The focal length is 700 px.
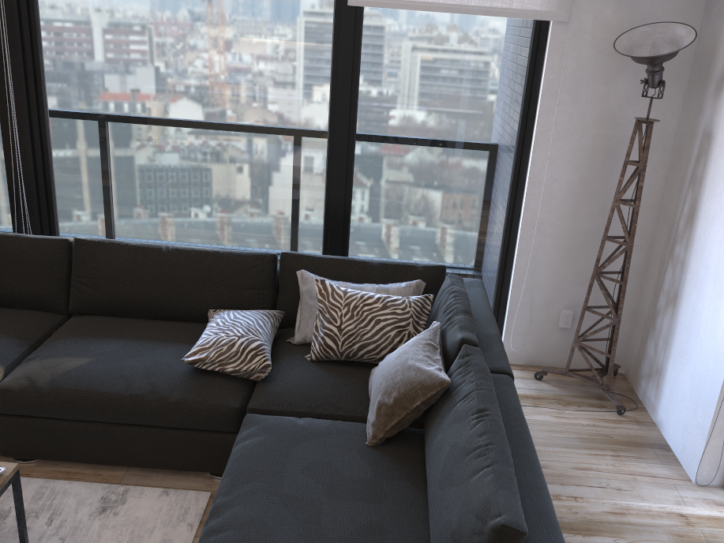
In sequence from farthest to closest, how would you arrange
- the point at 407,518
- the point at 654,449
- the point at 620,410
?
the point at 620,410, the point at 654,449, the point at 407,518

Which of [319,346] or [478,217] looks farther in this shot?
[478,217]

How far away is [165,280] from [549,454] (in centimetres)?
191

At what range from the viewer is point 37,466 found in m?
2.78

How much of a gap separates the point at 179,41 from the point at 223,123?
44cm

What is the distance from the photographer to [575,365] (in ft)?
12.7

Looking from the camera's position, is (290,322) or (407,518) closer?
(407,518)

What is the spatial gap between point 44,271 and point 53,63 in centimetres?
107

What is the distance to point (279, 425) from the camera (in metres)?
2.50

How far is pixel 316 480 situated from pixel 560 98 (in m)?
2.20

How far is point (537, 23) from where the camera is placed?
3334 millimetres

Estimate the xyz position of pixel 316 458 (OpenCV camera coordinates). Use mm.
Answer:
(-149, 618, 2312)

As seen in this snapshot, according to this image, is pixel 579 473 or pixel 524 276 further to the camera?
pixel 524 276

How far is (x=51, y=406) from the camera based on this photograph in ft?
8.76

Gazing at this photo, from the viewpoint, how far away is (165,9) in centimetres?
341

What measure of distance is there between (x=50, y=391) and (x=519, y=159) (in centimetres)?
240

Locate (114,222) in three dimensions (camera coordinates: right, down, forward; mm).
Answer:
(-1334, -265, 3790)

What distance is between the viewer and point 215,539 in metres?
1.96

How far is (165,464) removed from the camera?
2.73 metres

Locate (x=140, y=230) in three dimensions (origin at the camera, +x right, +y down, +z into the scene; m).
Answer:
(-1.20, -0.22, 3.80)

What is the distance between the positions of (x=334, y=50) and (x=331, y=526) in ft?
7.53

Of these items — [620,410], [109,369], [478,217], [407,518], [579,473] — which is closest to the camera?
[407,518]

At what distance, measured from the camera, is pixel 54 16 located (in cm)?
344
